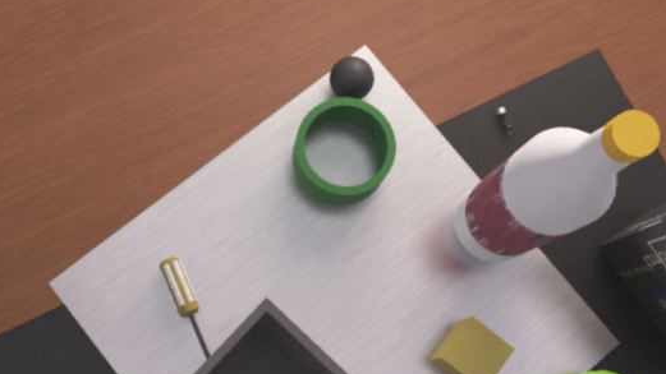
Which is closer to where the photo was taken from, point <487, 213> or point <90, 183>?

Point <487, 213> is nearer the lens.

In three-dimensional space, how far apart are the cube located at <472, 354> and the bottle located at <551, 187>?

The distance is about 20.1 cm.

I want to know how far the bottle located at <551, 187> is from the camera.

Around 63.5 cm.

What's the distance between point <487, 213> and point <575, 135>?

That's roughly 12.9 cm.

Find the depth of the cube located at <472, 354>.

Somewhere near 77.1 cm.

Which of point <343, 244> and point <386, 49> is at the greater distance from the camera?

Point <386, 49> lies farther out.

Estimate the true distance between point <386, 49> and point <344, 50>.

7.9 cm

